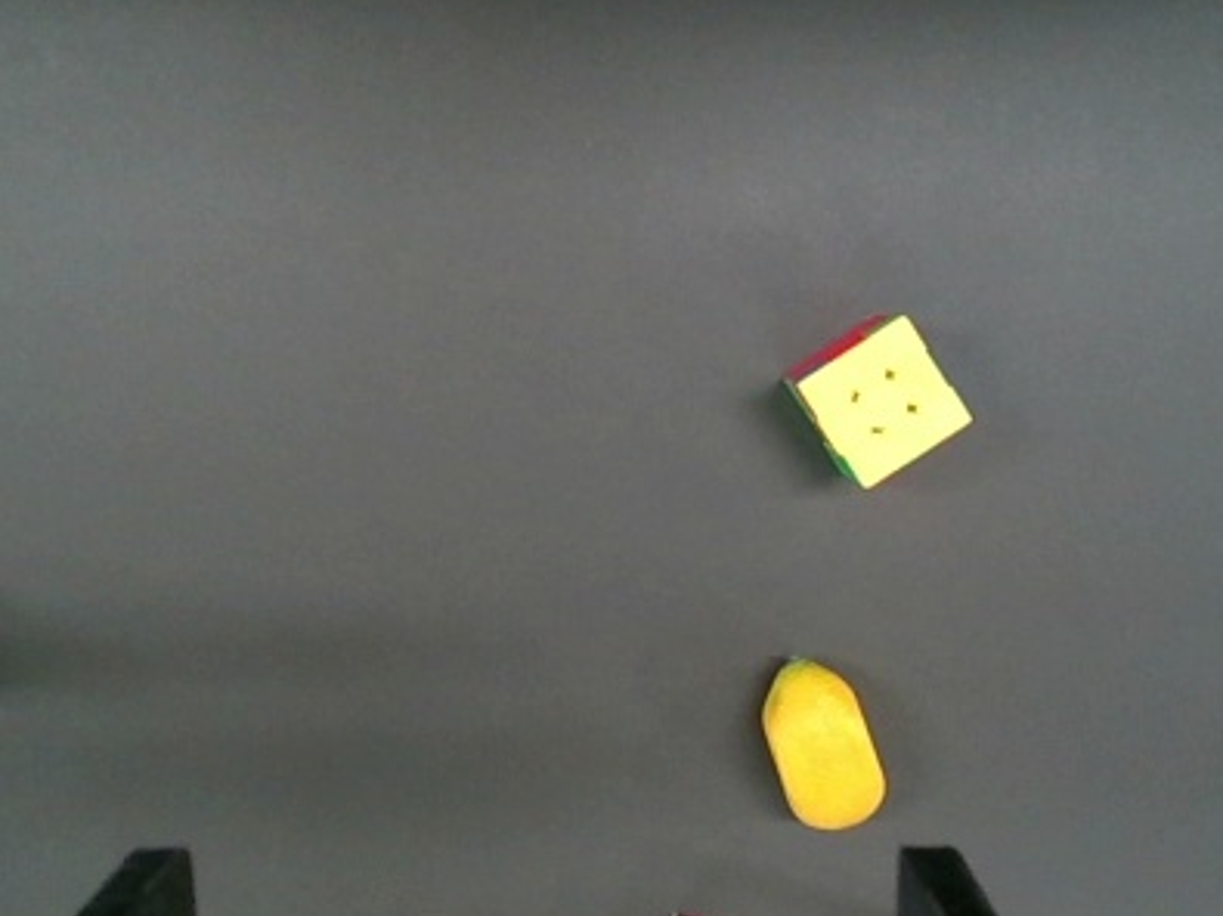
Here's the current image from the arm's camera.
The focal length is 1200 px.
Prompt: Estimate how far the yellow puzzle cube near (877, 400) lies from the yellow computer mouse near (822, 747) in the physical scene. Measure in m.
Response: 0.163

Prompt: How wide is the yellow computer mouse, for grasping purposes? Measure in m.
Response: 0.048

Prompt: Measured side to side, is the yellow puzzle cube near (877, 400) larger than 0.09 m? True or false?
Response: False

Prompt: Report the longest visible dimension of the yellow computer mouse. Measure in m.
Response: 0.081

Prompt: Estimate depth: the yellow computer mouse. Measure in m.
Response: 0.553

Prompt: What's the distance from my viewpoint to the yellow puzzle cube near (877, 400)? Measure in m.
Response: 0.525

